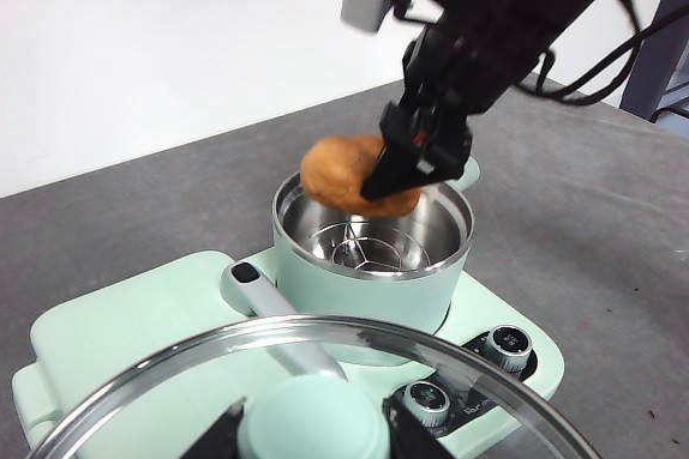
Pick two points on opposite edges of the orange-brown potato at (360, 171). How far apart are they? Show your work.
True span ≈ 5.7 cm
Opposite edges: (360, 136), (360, 213)
Span in the image = 213 − 136 = 77 px
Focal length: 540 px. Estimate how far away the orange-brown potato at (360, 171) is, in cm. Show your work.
Distance = focal length × true span ÷ span in the image = 540 × 5.7 ÷ 77 = 40.0 cm
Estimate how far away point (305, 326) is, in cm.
17.3
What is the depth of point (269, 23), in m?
0.740
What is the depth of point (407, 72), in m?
0.354
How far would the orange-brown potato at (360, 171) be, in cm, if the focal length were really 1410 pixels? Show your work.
Distance = focal length × true span ÷ span in the image = 1410 × 5.7 ÷ 77 = 104.4 cm
